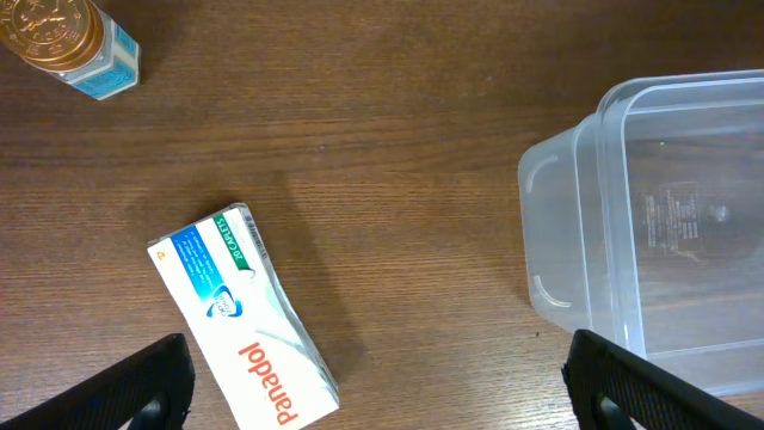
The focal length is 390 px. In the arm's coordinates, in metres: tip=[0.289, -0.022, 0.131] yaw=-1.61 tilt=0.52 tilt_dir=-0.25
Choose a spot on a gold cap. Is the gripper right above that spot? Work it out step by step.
Gold cap: at (51, 29)
Spot straight below the gripper: (353, 282)
Offset right in the image ≈ -0.138 m
Offset up in the image ≈ 0.118 m
Image right, in the arm's axes = (cos(yaw), sin(yaw)) = (cos(-1.61), sin(-1.61)) = (-0.039, -0.999)
Image up, in the arm's axes = (-sin(yaw), cos(yaw)) = (0.999, -0.039)
Move = offset right × image right + offset up × image up = -0.138 × (-0.039, -0.999) + 0.118 × (0.999, -0.039) = (0.123, 0.133) m
New position = tip + move = (0.289, -0.022) + (0.123, 0.133) = (0.412, 0.111) m
Length of the move = √(0.123² + 0.133²) = 0.181 m
Lined up (within 0.02 m)? 0.181 ≥ 0.02, so no
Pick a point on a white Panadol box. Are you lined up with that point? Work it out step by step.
White Panadol box: at (210, 258)
Spot straight below the gripper: (353, 282)
Offset right in the image ≈ -0.073 m
Offset up in the image ≈ 0.016 m
Image right, in the arm's axes = (cos(yaw), sin(yaw)) = (cos(-1.61), sin(-1.61)) = (-0.039, -0.999)
Image up, in the arm's axes = (-sin(yaw), cos(yaw)) = (0.999, -0.039)
Move = offset right × image right + offset up × image up = -0.073 × (-0.039, -0.999) + 0.016 × (0.999, -0.039) = (0.019, 0.072) m
New position = tip + move = (0.289, -0.022) + (0.019, 0.072) = (0.308, 0.050) m
Length of the move = √(0.019² + 0.072²) = 0.074 m
Lined up (within 0.02 m)? 0.074 ≥ 0.02, so no
